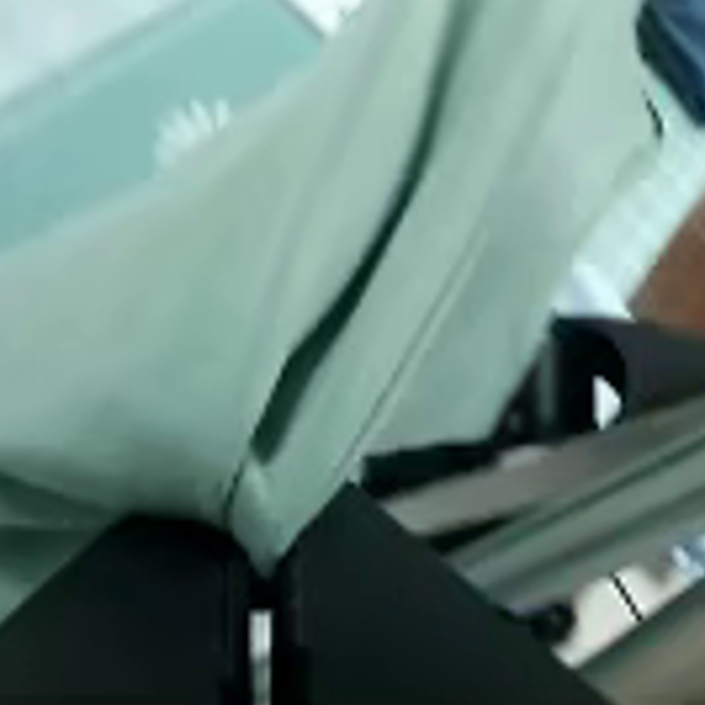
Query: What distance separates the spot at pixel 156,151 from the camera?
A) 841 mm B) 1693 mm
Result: A) 841 mm
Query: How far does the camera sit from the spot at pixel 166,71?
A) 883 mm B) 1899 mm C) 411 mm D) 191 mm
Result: A) 883 mm
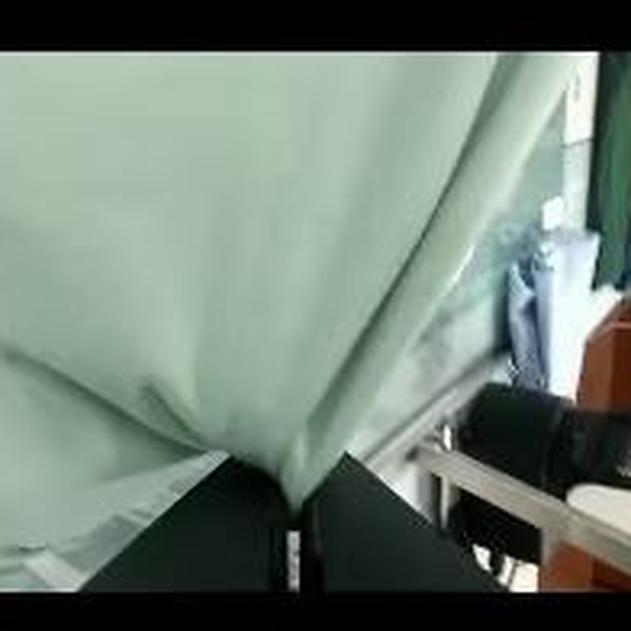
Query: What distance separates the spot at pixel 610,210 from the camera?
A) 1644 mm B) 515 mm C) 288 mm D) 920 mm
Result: D) 920 mm
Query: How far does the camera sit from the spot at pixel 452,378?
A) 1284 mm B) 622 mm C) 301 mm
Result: B) 622 mm
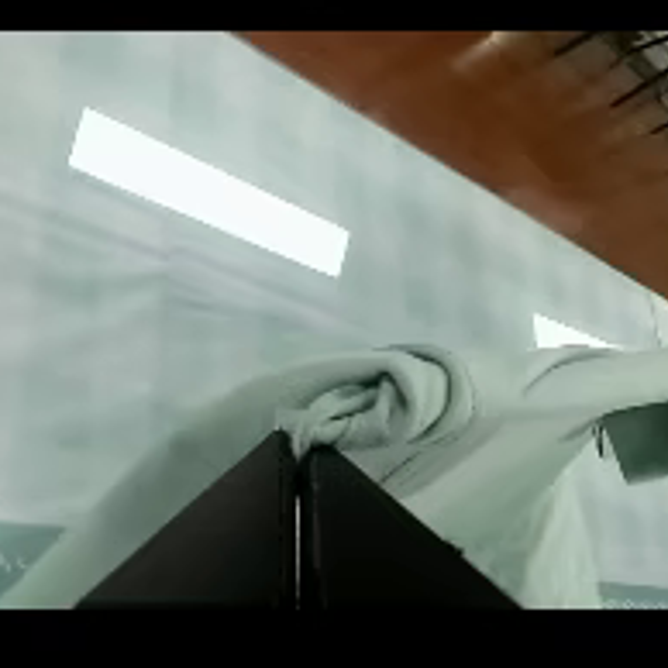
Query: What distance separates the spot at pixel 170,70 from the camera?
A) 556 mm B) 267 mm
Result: A) 556 mm
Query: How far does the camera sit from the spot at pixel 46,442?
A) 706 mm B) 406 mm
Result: B) 406 mm
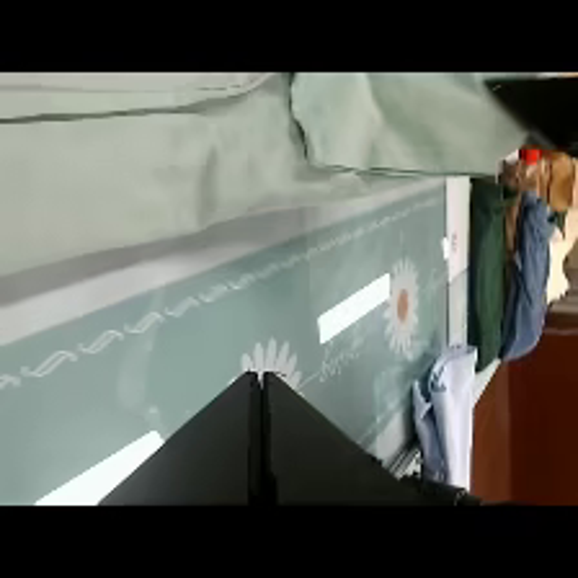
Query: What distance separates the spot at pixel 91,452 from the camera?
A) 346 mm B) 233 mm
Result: A) 346 mm
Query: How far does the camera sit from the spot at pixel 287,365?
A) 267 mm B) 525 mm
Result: B) 525 mm
